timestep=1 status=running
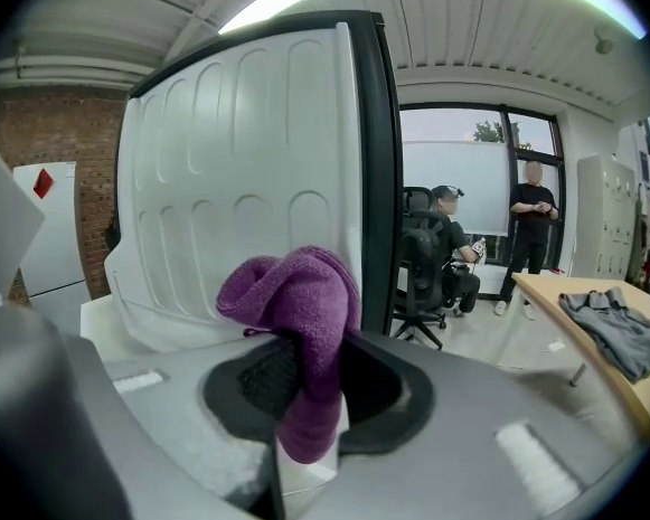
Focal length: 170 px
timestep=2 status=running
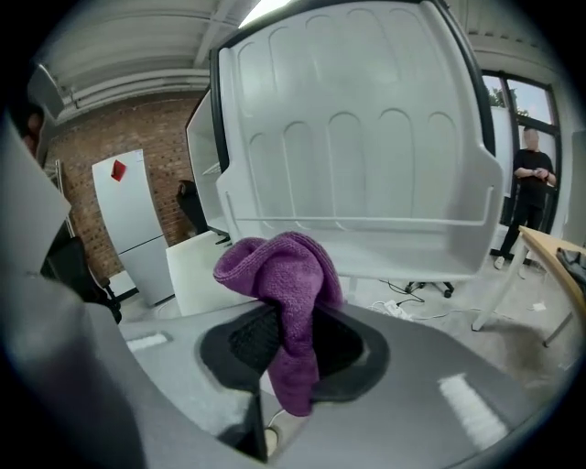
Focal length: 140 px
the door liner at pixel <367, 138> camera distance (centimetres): 13
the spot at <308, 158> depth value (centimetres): 17
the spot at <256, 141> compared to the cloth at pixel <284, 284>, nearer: cloth at pixel <284, 284>
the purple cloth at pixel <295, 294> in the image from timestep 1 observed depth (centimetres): 9
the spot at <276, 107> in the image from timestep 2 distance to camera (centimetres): 15
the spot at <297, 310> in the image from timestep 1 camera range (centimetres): 8
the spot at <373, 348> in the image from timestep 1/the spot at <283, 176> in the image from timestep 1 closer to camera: spot at <373, 348> in the image from timestep 1
